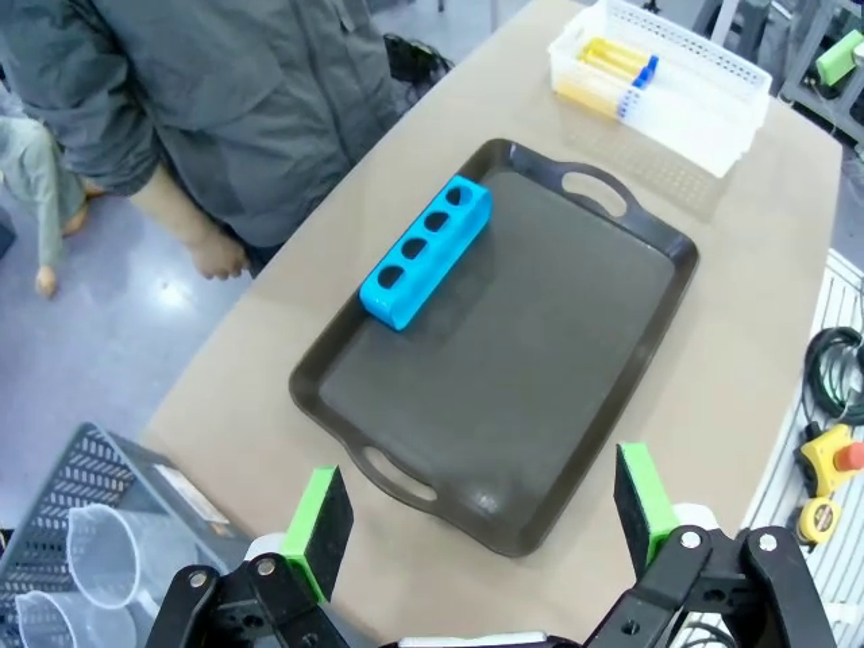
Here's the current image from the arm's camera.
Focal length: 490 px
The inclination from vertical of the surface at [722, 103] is 78°.
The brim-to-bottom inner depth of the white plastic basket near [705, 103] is 73 millimetres.
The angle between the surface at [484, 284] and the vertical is 89°.
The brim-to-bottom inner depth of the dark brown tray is 24 millimetres.
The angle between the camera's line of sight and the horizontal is 68°.
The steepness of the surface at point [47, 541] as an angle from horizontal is 89°.
